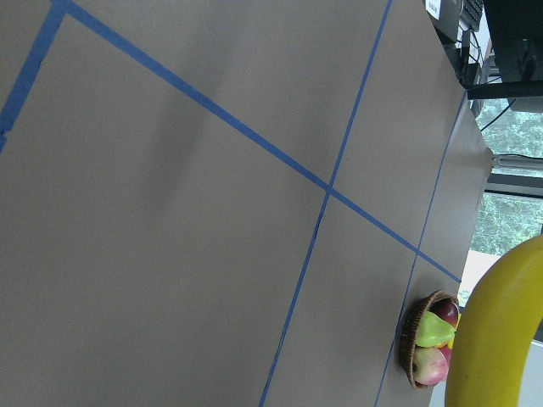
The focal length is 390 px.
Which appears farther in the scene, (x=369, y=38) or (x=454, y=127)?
(x=454, y=127)

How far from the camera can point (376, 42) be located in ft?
1.972

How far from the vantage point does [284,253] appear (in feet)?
1.689

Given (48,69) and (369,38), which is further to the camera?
(369,38)

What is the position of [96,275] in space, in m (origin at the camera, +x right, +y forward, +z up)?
(-0.146, 0.329, -0.059)

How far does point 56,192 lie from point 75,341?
0.412 ft

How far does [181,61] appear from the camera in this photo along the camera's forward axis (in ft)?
1.176

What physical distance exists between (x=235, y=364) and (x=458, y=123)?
2.515 ft

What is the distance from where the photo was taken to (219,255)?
1.410ft

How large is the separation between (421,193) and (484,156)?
442 mm

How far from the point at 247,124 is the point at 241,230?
0.389 feet

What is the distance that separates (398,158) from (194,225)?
1.512 feet

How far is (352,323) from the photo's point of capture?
68.7 cm

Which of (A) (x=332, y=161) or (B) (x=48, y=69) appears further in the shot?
(A) (x=332, y=161)

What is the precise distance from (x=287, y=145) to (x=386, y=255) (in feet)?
1.219

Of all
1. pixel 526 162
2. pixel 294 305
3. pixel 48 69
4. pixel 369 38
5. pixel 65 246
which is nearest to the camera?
pixel 48 69

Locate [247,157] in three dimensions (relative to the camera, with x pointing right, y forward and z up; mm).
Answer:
(-27, 438, 53)

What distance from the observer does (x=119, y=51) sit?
0.315 metres

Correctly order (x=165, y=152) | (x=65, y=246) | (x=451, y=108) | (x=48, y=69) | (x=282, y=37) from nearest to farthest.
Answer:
(x=48, y=69) < (x=65, y=246) < (x=165, y=152) < (x=282, y=37) < (x=451, y=108)

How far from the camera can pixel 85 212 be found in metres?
0.315

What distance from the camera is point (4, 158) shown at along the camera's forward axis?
0.268m

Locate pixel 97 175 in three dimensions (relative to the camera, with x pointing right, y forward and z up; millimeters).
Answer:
(-140, 317, 24)

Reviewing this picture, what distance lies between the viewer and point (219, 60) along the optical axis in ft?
1.278
